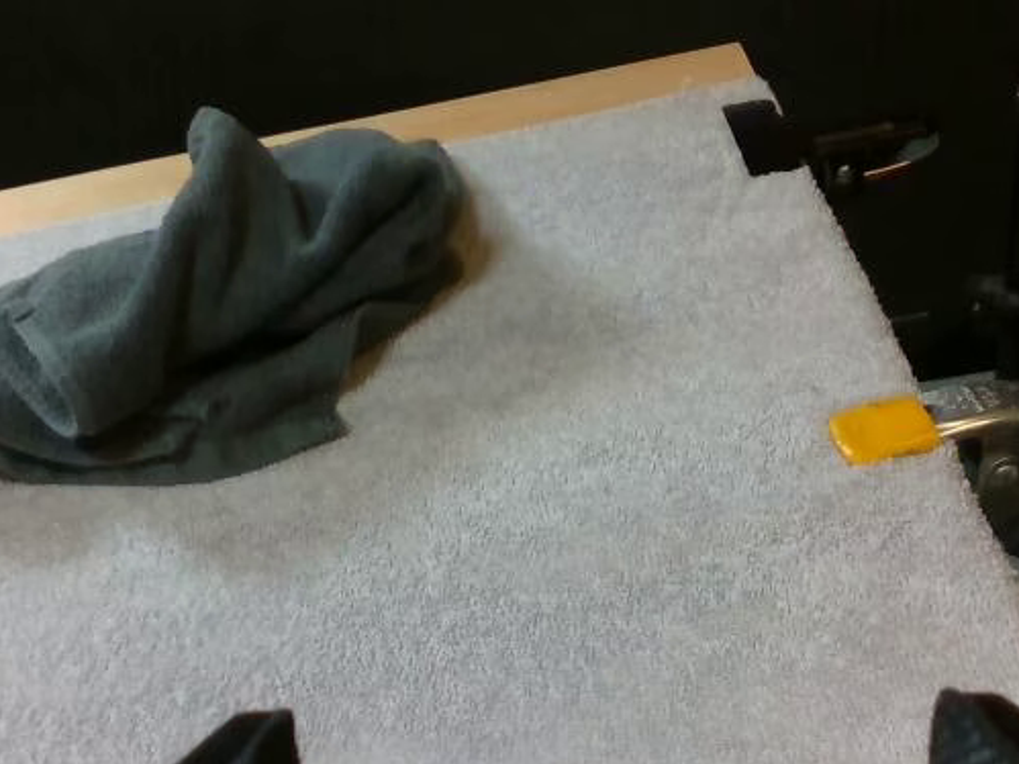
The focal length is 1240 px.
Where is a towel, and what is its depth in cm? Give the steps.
Pixel: (178, 352)
Edge pixels: (118, 237), (280, 458)
Size in the image = sqrt((280 - 118)^2 + (458 - 237)^2) = 274 px
Real size ≈ 10.4 cm
Depth = focal length * real size / size in the image = 1240 * 10.4 / 274 = 47.1 cm
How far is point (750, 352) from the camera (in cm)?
49.3
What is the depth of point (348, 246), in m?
0.483
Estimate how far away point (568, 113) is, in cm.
65.2
